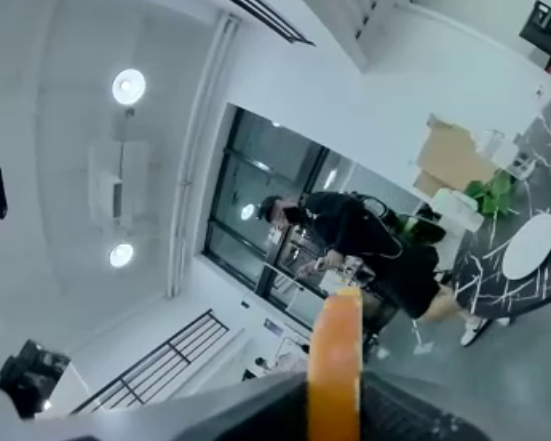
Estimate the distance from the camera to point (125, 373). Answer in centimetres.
410 centimetres
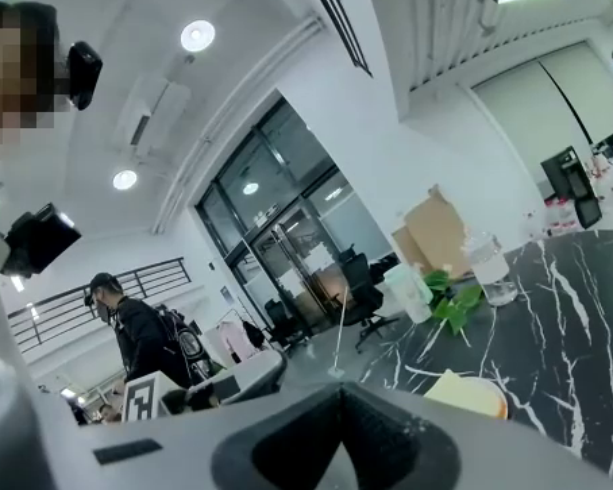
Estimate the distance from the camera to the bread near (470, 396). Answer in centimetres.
19 centimetres
